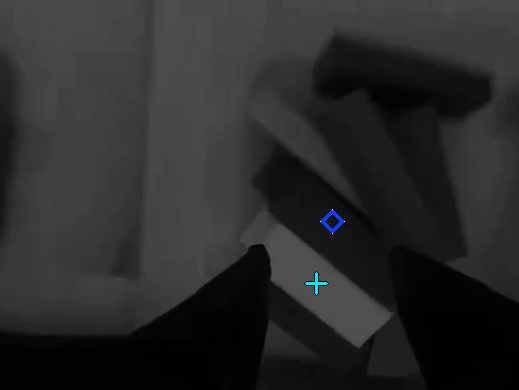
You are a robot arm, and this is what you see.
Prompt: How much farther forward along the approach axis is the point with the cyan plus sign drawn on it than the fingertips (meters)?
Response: The approach-axis offset between the TCP and the point with the cyan plus sign drawn on it is 0.043 m.

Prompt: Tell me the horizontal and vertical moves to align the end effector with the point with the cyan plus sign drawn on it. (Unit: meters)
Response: Pointing the fingers straight at the point with the cyan plus sign drawn on it calls for a shift of 0.004 m to the left and 0.037 m down.

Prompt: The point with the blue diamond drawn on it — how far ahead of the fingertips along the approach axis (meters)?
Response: Along the gripper's pointing direction, the point with the blue diamond drawn on it lies ahead of the fingertips by 0.045 m.

